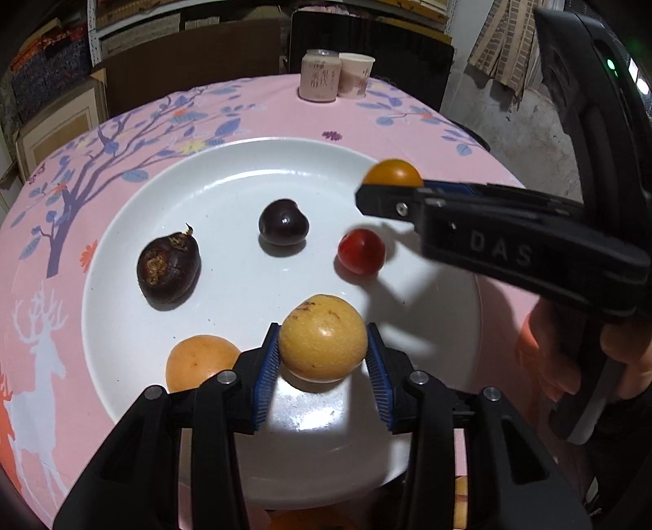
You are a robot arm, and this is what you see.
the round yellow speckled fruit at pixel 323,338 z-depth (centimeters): 9.8
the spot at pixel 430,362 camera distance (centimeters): 13.5
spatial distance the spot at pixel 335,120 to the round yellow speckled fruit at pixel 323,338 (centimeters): 32.8
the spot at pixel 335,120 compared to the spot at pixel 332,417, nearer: spot at pixel 332,417
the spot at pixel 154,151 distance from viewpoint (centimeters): 24.1
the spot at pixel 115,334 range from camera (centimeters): 10.7
